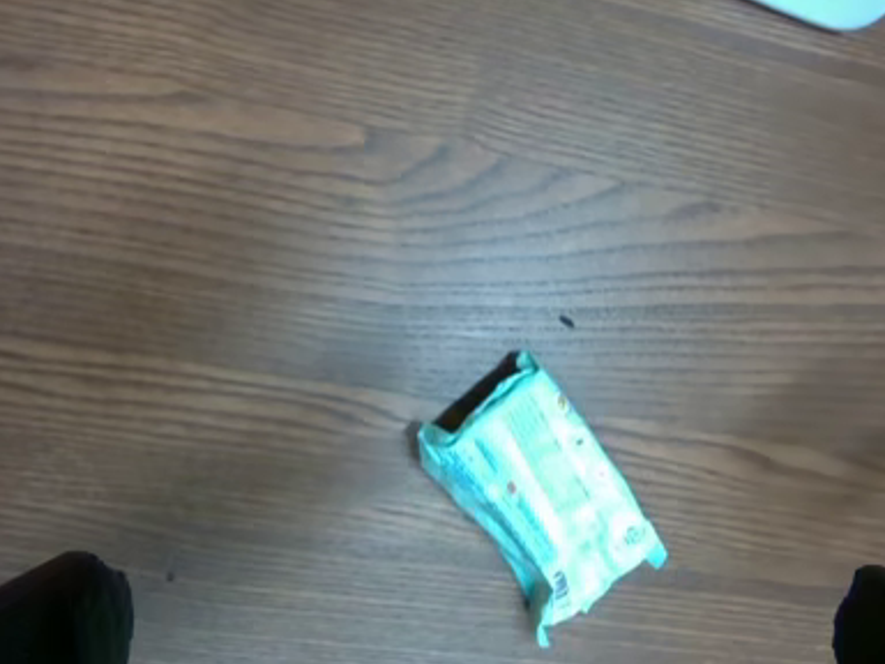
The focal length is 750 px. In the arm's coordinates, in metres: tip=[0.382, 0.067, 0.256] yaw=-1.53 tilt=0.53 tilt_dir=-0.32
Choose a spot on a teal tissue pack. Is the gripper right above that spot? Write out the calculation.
Teal tissue pack: pixel (512, 455)
Spot straight below the gripper: (362, 425)
Offset right in the picture ≈ 0.066 m
Offset up in the picture ≈ -0.012 m
Picture right, in the arm's axes = (cos(yaw), sin(yaw)) = (cos(-1.53), sin(-1.53)) = (0.041, -0.999)
Picture up, in the arm's axes = (-sin(yaw), cos(yaw)) = (0.999, 0.041)
Move = offset right × picture right + offset up × picture up = 0.066 × (0.041, -0.999) + (-0.012) × (0.999, 0.041) = (-0.009, -0.066) m
Target = tip + move = (0.382, 0.067) + (-0.009, -0.066) = (0.373, 0.001) m
Distance to move = √((-0.009)² + (-0.066)²) = 0.067 m
Lined up (within 0.02 m)? 0.067 ≥ 0.02, so no
